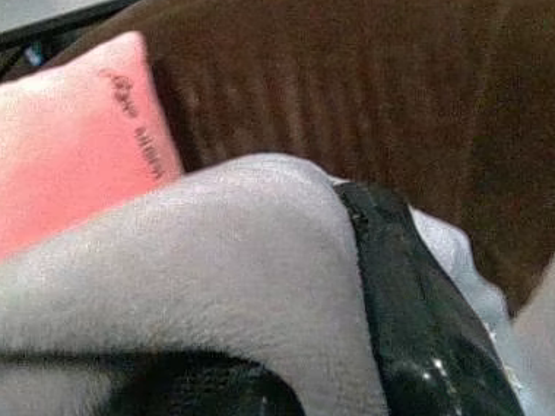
(1) camera to the surface at (149, 305) distance pls
In millimeters, please. A rough figure will do. Digits only.
Solution: 58
(2) Depth of the surface at (286, 282) from the viewer? In millimeters, please. A rough figure will do. Digits only.
Solution: 61
(3) How much farther away does the surface at (294, 21) sit than the surface at (78, 283)? In millimeters, please. A rough figure will do. Digits only.
Solution: 590
(4) please estimate depth for the surface at (38, 148)
In millimeters, please. A rough figure will do. Digits only.
Solution: 558
(5) What's the camera depth reading for the surface at (265, 194)? In millimeters, please. A rough figure will do. Digits only.
Solution: 67
(6) I'd like the distance from the camera to the surface at (175, 213). In millimeters, please. A rough figure will do. Digits only.
Solution: 64
(7) What is the distance between the surface at (265, 194) and the surface at (175, 213), measured point to point? In millimeters, please. A rough figure will do. Digits only.
Solution: 10
